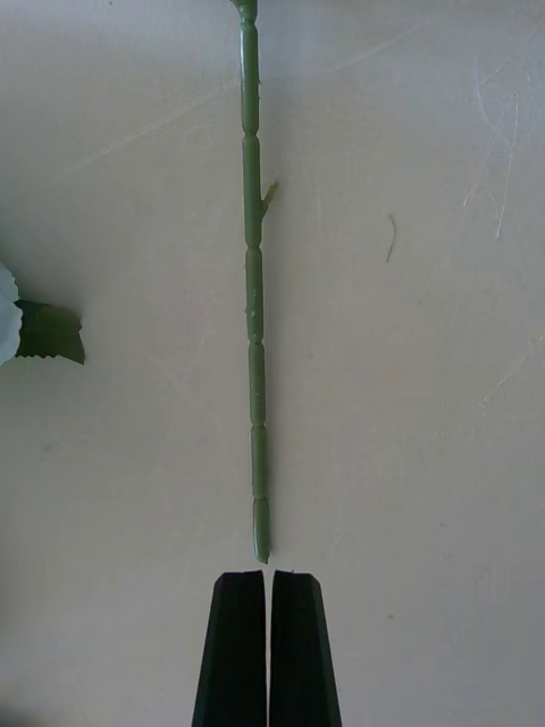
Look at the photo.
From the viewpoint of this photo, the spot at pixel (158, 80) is 149 mm away.
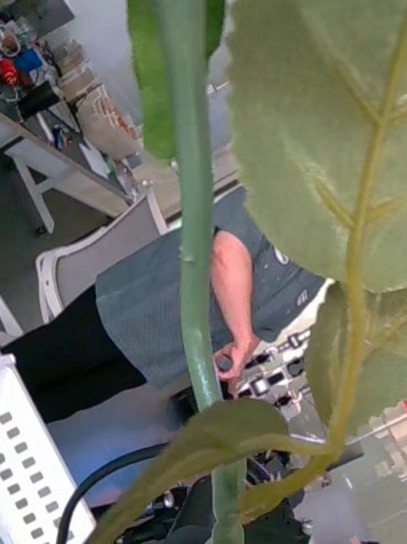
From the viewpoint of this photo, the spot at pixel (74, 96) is 2763 mm away.
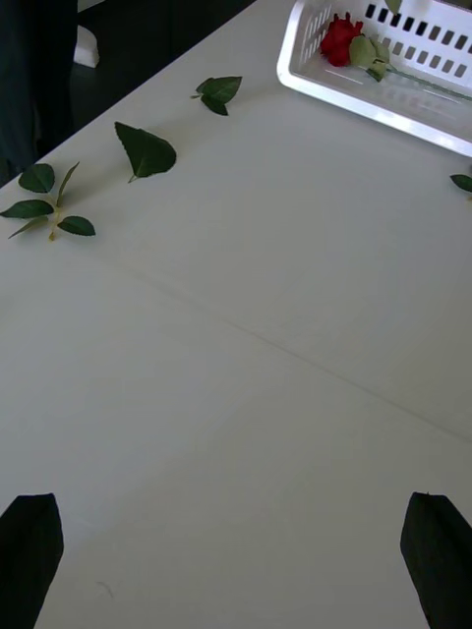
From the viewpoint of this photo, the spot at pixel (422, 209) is 538 mm away.
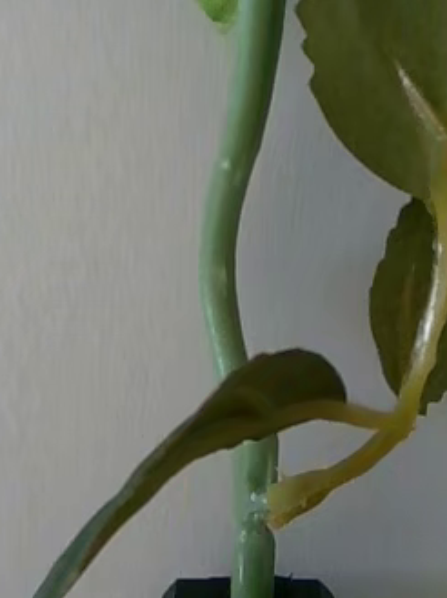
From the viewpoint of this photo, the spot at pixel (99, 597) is 114 mm away.
